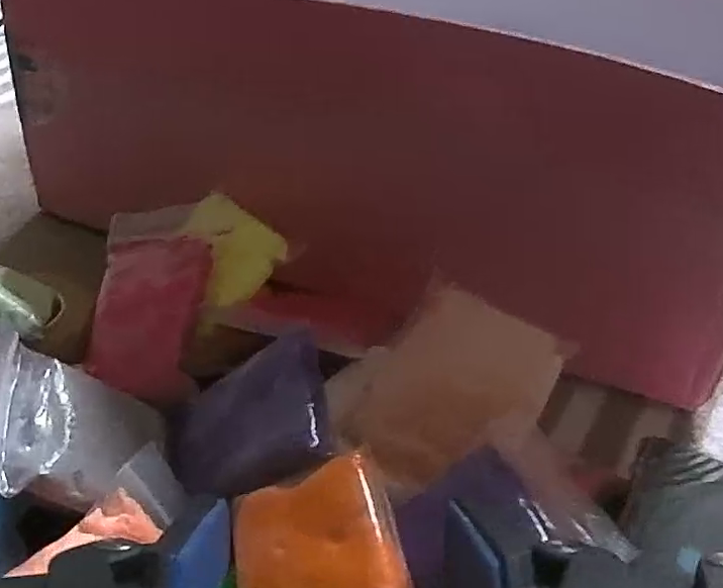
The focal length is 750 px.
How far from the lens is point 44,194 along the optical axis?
0.30m

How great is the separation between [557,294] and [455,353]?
4.4cm

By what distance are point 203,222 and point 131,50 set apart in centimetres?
6.4

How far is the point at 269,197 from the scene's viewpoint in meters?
0.24

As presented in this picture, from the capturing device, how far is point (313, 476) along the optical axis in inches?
6.76

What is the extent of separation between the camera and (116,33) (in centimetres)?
23.4

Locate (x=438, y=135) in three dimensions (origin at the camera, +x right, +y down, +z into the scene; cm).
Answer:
(2.2, -4.5, 20.9)

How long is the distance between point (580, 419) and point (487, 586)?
0.15m

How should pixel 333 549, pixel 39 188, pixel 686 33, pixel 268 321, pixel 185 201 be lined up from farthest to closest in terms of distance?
pixel 686 33
pixel 39 188
pixel 185 201
pixel 268 321
pixel 333 549

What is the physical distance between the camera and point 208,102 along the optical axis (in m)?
0.23

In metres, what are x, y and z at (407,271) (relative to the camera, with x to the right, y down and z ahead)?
(0.015, -0.007, 0.238)

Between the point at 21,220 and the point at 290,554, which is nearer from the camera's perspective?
the point at 290,554

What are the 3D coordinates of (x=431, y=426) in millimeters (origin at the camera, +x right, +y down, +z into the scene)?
(18, 34, 193)

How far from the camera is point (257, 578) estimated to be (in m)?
0.16

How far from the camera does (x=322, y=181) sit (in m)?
0.23

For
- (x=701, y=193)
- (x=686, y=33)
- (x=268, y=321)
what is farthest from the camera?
(x=686, y=33)

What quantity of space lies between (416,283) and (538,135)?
6.5 cm

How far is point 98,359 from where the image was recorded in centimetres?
21.7

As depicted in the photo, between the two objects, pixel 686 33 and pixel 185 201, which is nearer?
pixel 185 201

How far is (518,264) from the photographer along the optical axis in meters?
0.22

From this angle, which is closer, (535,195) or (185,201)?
(535,195)

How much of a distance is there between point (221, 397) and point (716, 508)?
0.13 metres

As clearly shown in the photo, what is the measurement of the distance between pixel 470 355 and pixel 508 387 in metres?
0.01
